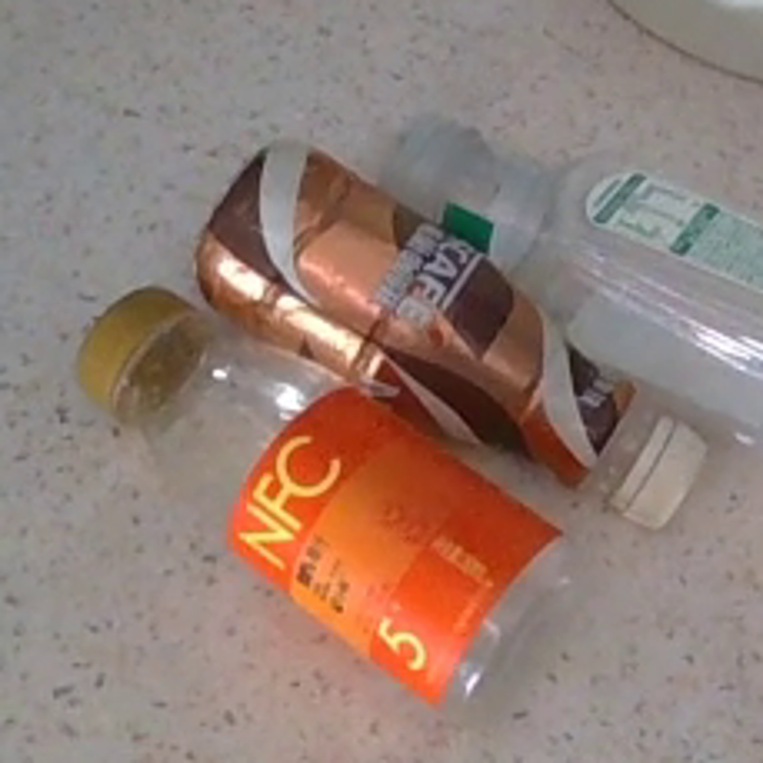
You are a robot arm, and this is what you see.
the orange-label bottle depth (mm) = 341
breadth of the orange-label bottle (mm) = 74
